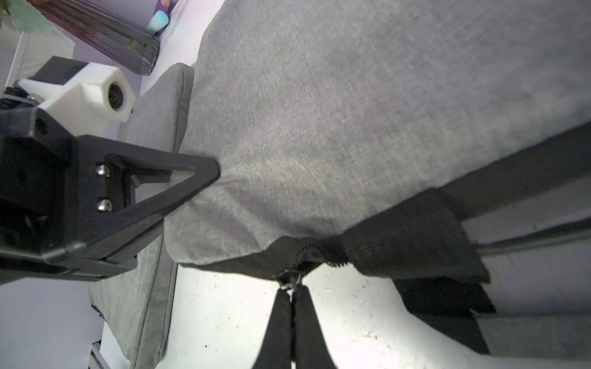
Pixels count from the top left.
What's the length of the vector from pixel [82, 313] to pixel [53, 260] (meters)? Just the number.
0.559
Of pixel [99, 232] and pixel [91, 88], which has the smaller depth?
pixel [99, 232]
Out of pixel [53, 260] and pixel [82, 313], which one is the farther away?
pixel [82, 313]
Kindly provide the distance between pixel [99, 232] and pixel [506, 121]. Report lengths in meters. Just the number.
0.183
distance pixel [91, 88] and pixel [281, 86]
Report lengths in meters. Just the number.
0.145
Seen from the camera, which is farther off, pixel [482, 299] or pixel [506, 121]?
pixel [482, 299]
